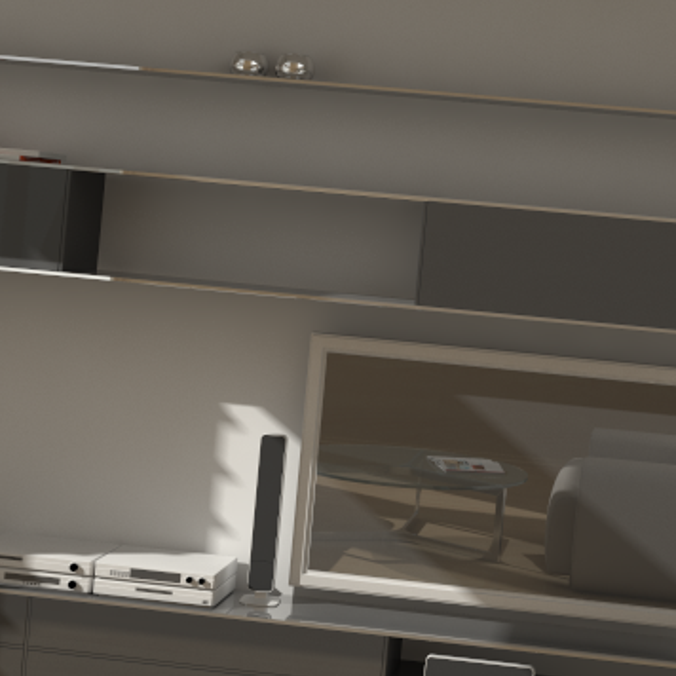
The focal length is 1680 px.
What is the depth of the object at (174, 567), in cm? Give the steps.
Edge pixels: (95, 562), (235, 573)
True span ≈ 40.3 cm
Apparent span = √((235 − 95)² + (573 − 562)²) = 140 px
Distance from the camera = focal length × true span / apparent span = 1680 × 40.3 / 140 = 483.6 cm
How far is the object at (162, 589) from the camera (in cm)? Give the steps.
Edge pixels: (92, 587), (230, 593)
True span ≈ 39.7 cm
Apparent span = √((230 − 92)² + (593 − 587)²) = 138 px
Distance from the camera = focal length × true span / apparent span = 1680 × 39.7 / 138 = 483.3 cm
